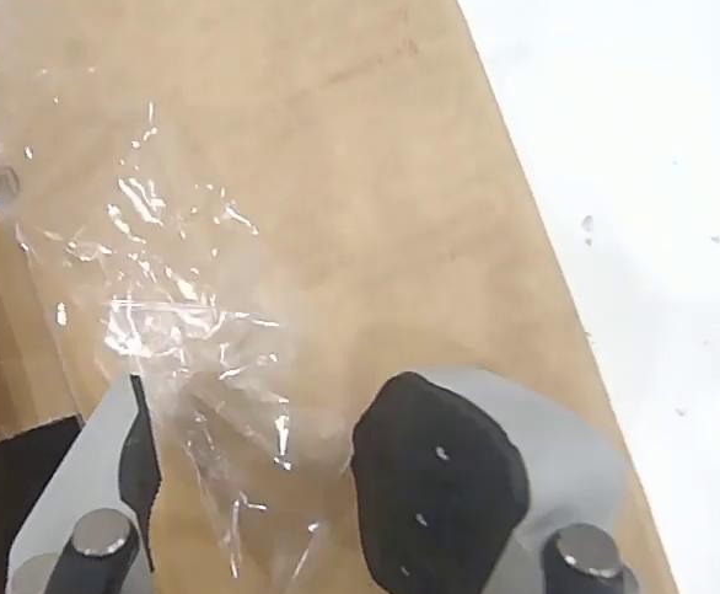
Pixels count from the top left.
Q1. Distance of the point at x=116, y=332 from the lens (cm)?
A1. 13.2 centimetres

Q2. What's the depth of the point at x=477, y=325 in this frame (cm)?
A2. 12.3 centimetres

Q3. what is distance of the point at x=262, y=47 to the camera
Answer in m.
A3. 0.135 metres

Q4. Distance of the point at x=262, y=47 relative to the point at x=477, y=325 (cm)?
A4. 7.6 centimetres

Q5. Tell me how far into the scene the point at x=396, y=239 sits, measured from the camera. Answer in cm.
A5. 12.7 centimetres

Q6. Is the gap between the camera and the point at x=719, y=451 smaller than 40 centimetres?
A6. Yes

